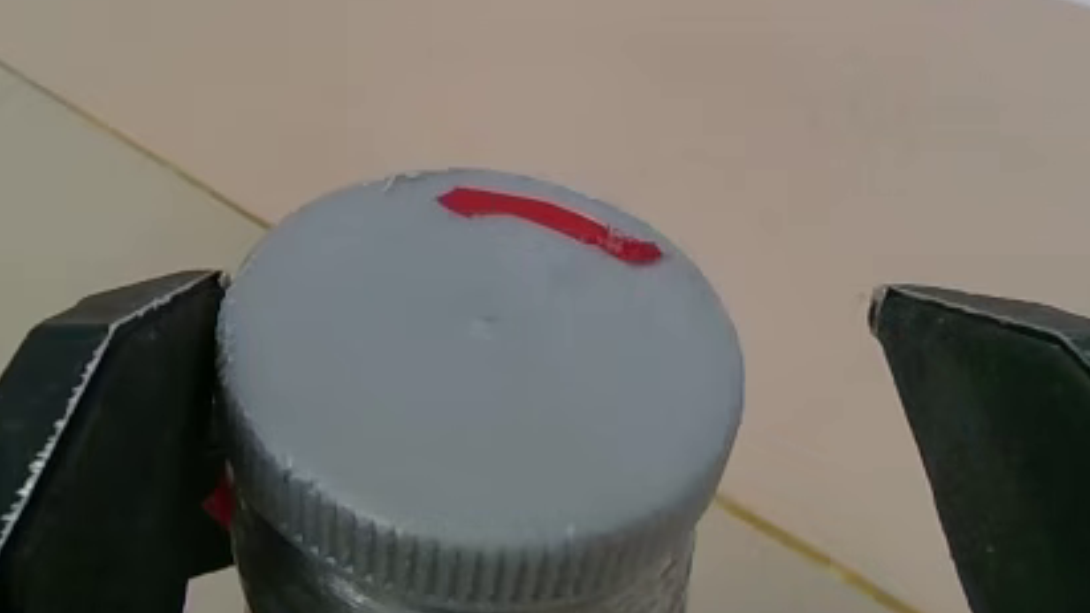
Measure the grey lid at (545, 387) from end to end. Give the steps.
True size ≈ 4.2 cm
Edges: (226, 387), (741, 387)
Size in pixels = 741 - 226 = 515 px
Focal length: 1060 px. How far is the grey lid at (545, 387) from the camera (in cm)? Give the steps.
Depth = focal length · true size / size in pixels = 1060 · 4.2 / 515 = 8.6 cm
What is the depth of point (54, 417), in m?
0.06
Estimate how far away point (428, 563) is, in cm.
6.9
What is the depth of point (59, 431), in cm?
6.4
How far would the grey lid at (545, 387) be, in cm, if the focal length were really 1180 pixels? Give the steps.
Depth = focal length · true size / size in pixels = 1180 · 4.2 / 515 = 9.6 cm
